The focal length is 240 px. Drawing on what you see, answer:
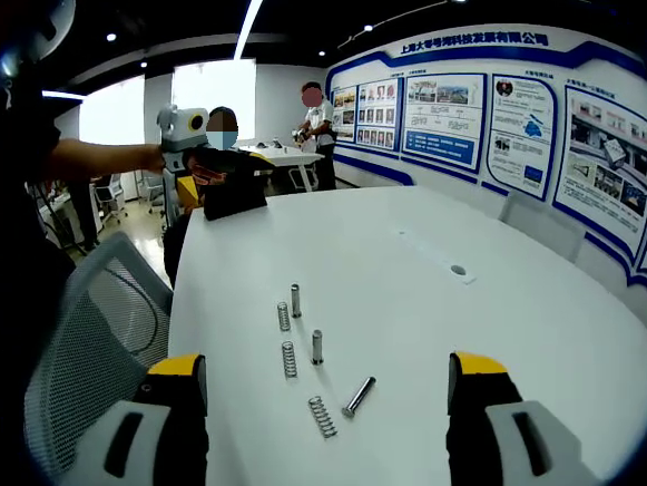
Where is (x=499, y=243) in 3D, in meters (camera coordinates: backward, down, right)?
(-0.632, -0.001, 0.592)

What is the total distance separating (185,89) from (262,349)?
503.5 cm

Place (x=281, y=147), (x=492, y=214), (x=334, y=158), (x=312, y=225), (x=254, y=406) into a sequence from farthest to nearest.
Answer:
(x=334, y=158) > (x=281, y=147) > (x=492, y=214) > (x=312, y=225) > (x=254, y=406)

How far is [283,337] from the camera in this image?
0.32 metres

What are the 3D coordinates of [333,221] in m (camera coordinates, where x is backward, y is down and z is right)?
(-0.718, -0.066, 0.031)

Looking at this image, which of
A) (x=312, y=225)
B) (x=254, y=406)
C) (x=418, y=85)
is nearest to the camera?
(x=254, y=406)

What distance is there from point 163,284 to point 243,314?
0.621 feet

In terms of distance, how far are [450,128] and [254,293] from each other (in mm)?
2575

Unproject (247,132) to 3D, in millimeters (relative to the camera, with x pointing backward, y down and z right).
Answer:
(-4173, -2222, -1522)

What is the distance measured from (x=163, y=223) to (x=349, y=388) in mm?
3319

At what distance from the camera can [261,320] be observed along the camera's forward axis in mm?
348

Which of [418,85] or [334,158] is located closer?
[418,85]

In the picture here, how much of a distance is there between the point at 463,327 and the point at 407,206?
0.64m

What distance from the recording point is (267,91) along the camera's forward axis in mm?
3957

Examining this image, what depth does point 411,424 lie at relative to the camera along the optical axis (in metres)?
0.20

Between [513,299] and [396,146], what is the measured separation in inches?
117.55

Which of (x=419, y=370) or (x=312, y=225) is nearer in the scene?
(x=419, y=370)

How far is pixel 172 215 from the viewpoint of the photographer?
43.36 inches

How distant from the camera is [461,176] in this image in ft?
6.87

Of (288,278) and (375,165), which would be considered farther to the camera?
(375,165)

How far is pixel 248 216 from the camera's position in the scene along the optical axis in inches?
29.32

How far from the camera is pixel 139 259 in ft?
1.09

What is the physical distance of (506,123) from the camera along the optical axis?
142.0cm
